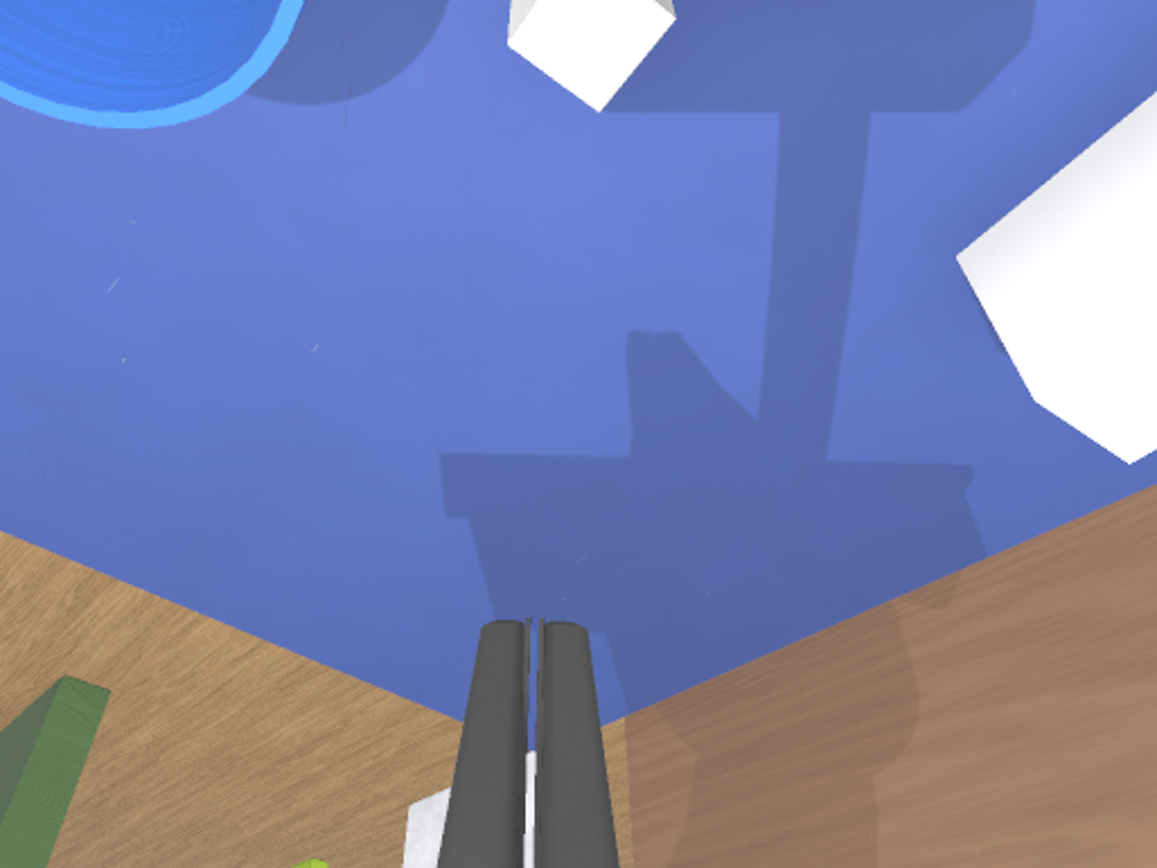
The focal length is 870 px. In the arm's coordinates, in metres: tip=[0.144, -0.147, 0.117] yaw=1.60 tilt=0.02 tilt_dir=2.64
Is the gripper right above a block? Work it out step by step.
Block: pixel (589, 10)
Spot straight below the gripper: (541, 38)
Offset right in the image ≈ 0.012 m
Offset up in the image ≈ 0.019 m
Image right, in the arm's axes = (cos(yaw), sin(yaw)) = (cos(1.60), sin(1.60)) = (-0.029, 1.000)
Image up, in the arm's axes = (-sin(yaw), cos(yaw)) = (-1.000, -0.029)
Move = offset right * image right + offset up * image up = 0.012 * (-0.029, 1.000) + 0.019 * (-1.000, -0.029) = (-0.019, 0.011) m
Target = tip + move = (0.144, -0.147) + (-0.019, 0.011) = (0.125, -0.136) m
Distance to move = sqrt((-0.019)^2 + 0.011^2) = 0.022 m
Lined up (within 0.02 m)? 0.022 >= 0.02, so no
